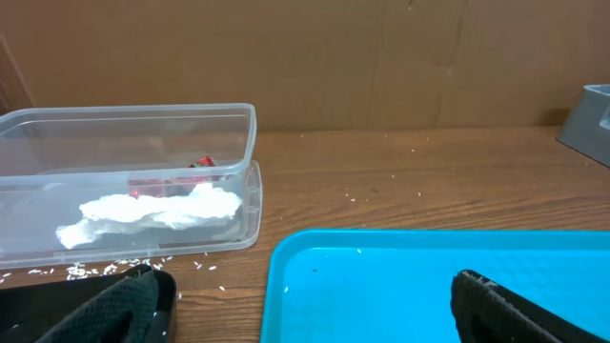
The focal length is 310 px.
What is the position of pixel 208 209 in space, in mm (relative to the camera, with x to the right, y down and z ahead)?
(-102, 37, 319)

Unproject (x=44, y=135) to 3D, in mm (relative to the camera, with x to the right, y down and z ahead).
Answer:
(-357, -51, 416)

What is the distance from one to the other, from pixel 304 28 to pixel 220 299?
1.453 ft

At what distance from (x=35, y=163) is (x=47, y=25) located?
237 mm

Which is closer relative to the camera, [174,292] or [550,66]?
[174,292]

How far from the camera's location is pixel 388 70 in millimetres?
576

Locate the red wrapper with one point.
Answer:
[202,162]

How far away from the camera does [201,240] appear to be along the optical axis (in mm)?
327

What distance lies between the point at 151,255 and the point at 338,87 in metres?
0.42

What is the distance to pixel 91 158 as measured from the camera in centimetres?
44.6

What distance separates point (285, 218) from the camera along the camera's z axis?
38.7 cm

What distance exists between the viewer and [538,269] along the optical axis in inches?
12.53

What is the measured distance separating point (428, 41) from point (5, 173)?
65.9 centimetres

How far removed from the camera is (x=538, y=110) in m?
0.65

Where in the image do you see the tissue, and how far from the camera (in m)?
(153, 211), 0.316 m

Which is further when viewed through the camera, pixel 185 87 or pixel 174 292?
pixel 185 87

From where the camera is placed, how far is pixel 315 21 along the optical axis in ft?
1.71

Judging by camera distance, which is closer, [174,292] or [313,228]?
[174,292]

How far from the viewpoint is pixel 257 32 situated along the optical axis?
523 mm
